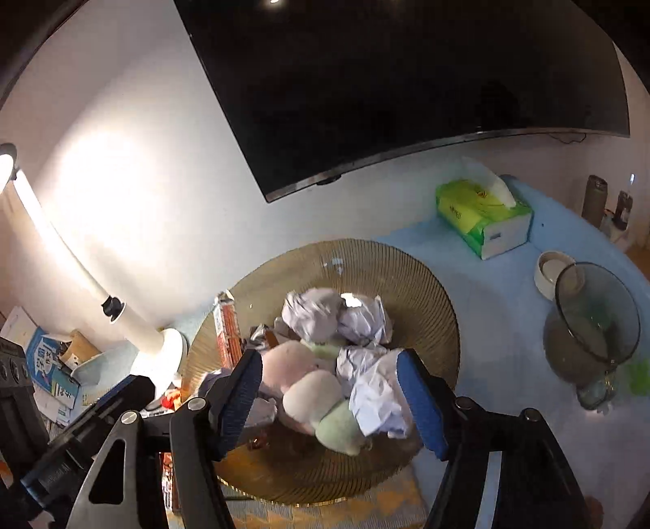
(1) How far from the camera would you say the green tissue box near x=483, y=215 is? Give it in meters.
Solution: 0.266
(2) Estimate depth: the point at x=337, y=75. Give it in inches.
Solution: 6.0
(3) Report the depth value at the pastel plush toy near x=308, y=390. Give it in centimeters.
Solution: 18.3
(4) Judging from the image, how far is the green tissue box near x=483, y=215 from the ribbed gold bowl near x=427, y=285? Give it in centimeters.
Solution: 15.6
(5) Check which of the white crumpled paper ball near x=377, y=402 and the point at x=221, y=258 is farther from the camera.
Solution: point at x=221, y=258
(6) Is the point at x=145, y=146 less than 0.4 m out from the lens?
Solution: yes
